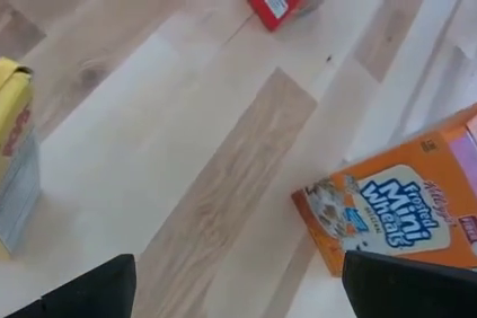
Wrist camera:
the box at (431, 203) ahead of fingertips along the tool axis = 82 mm
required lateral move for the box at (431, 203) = Right
